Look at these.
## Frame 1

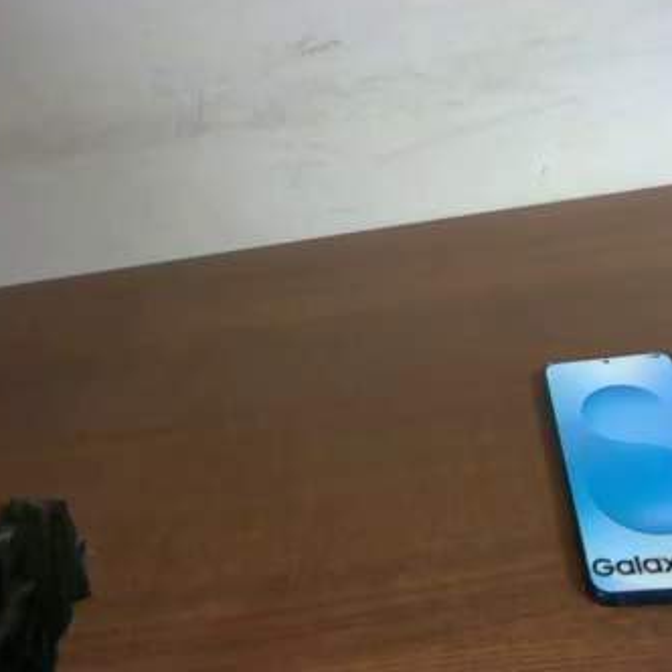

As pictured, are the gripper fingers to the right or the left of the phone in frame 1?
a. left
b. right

a

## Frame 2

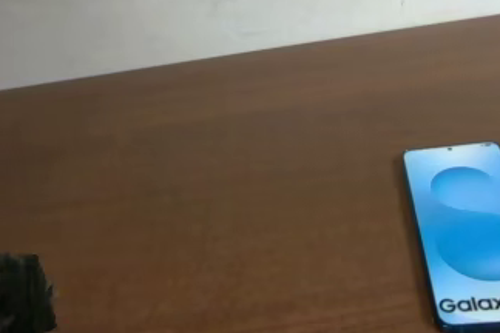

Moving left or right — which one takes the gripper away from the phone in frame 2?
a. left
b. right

a

